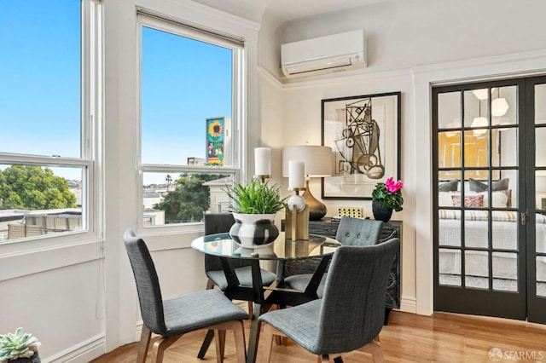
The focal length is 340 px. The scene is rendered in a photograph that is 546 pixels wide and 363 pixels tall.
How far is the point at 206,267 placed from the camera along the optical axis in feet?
8.35

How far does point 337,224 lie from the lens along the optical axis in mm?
3043

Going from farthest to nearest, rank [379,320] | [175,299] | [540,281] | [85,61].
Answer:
[540,281] > [85,61] > [175,299] > [379,320]

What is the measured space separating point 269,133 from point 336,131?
0.70 metres

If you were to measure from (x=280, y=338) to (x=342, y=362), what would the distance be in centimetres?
53

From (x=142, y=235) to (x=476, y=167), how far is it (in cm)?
289

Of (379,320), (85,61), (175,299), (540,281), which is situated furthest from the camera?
(540,281)

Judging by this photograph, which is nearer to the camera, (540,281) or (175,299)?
(175,299)

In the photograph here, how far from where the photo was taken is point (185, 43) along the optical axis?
2.82 m

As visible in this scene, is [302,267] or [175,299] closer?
[175,299]

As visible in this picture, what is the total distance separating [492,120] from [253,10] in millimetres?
2372

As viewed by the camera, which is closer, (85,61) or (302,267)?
(85,61)

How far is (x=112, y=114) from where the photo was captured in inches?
91.6

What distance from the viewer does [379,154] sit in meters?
3.30

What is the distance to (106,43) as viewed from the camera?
2279 mm

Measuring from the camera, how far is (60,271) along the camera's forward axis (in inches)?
79.6

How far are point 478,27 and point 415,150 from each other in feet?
3.85

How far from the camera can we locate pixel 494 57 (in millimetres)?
2883

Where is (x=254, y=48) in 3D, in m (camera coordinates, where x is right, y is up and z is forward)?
(-0.17, 1.25, 3.17)

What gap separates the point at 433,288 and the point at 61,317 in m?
2.98

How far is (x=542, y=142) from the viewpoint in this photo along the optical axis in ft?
9.30

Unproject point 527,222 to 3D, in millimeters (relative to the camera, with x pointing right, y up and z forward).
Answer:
(2156, -350, 2871)

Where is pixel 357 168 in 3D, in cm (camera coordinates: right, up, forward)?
(84, 13, 340)
